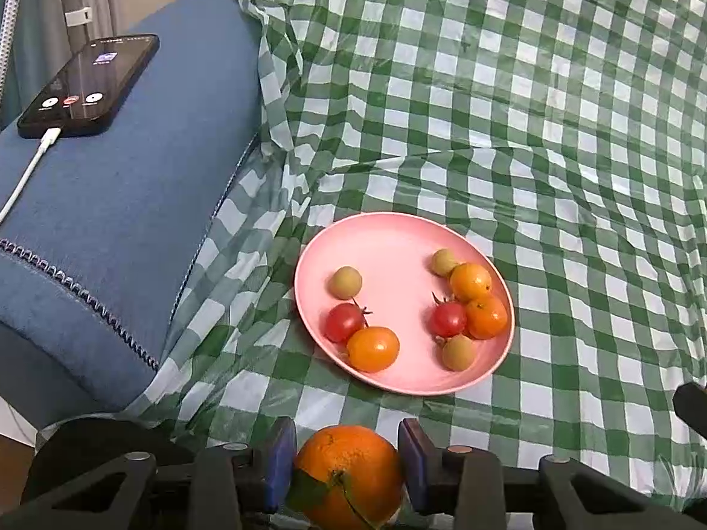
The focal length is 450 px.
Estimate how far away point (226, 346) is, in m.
0.333
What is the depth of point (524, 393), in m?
0.371
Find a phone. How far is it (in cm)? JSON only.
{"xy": [90, 86], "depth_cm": 26.6}
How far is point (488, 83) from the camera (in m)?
0.582
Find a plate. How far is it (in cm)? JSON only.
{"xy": [398, 242], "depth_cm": 44.0}
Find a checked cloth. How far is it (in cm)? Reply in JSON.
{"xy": [603, 128], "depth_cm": 58.9}
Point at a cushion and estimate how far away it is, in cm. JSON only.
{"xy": [108, 230], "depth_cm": 23.9}
